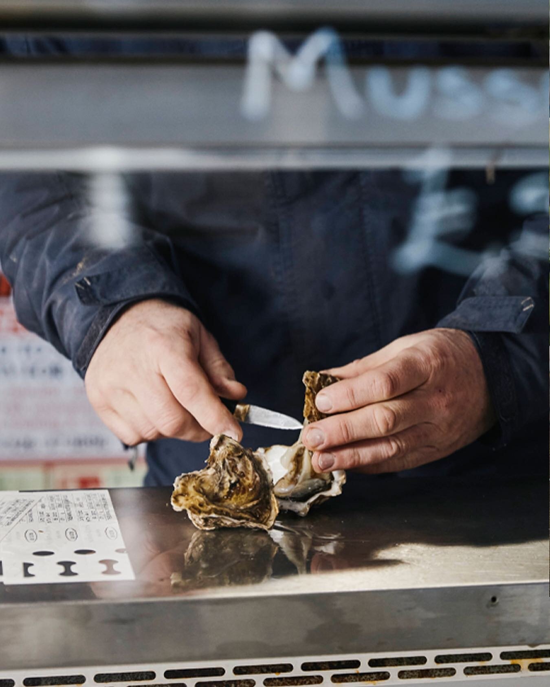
Query: The jacket cuff at [498, 387] from point [314, 258], distance? (in m) Number only.
Result: 0.284
Query: distance from camera to the jacket cuff at [498, 387]? (in m) Number only.
Result: 1.050
Query: Give the 3D distance separating point [508, 73] and the oyster knife at [260, 415]. (in m) Number only.
Result: 0.353
Query: Estimate depth: point [508, 73]. (in m) Number only.
Result: 0.836
